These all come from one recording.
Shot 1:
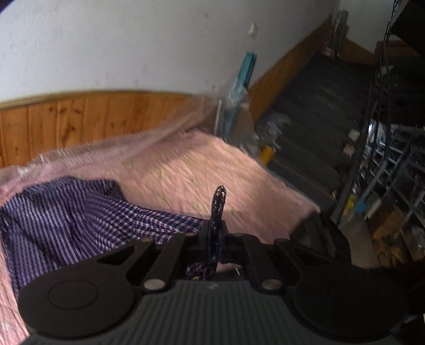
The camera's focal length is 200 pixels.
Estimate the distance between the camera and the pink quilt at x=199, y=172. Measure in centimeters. Looks like 77.9 centimetres.
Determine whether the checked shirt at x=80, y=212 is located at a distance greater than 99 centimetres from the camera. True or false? false
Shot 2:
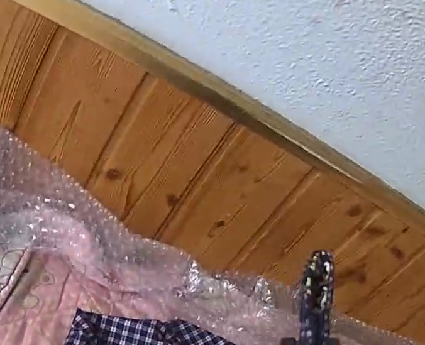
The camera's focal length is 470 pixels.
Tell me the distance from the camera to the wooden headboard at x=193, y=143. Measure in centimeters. 45.6 centimetres, roughly.
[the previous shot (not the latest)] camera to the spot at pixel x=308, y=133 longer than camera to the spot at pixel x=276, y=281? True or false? true
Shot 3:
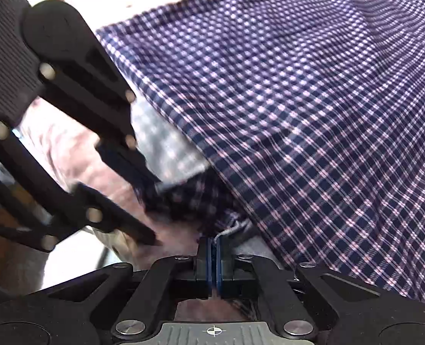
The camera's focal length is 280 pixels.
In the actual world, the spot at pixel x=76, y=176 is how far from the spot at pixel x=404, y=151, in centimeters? About 35.0 centimetres.
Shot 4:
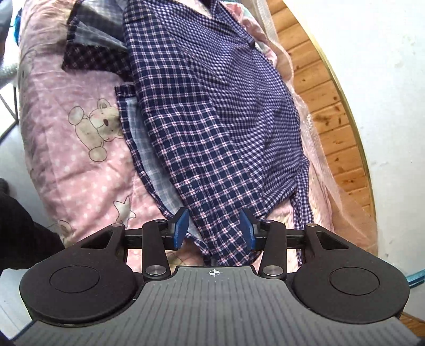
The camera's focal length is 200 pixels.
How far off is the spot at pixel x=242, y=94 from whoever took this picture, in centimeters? 40.0 centimetres, roughly.
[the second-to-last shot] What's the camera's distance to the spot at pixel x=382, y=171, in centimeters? The spot at pixel x=382, y=171 sits about 25.7 centimetres away.
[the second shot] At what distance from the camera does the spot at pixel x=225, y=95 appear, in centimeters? It's about 43.0 centimetres away.
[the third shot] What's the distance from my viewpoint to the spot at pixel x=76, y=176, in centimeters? Maybe 24.9 centimetres.
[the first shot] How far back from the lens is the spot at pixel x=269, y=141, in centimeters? Its depth is about 186.9 centimetres.
